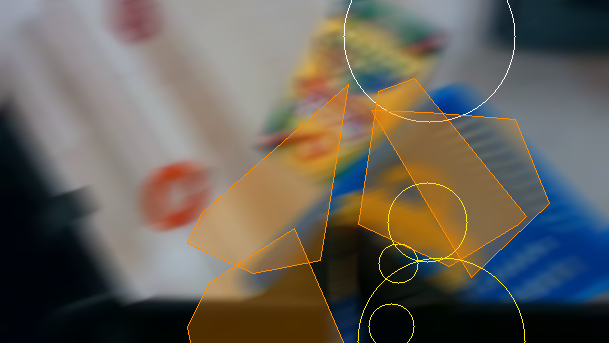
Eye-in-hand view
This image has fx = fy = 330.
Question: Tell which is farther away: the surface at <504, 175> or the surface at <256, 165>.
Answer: Farther: the surface at <256, 165>

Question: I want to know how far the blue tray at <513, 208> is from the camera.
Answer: I'd say 194 millimeters.

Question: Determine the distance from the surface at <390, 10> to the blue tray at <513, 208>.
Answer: Straight line: 143 millimeters.

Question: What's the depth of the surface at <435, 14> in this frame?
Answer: Its depth is about 202 millimeters.

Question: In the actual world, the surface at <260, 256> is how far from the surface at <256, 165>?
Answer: That's roughly 78 millimeters.

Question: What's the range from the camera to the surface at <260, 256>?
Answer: It's about 186 millimeters away.

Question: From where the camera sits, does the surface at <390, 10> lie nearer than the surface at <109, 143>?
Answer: yes

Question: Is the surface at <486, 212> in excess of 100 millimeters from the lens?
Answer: yes

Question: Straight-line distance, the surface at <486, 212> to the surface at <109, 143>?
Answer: They're about 292 millimeters apart.

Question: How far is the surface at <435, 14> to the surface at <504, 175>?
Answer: They're about 105 millimeters apart.

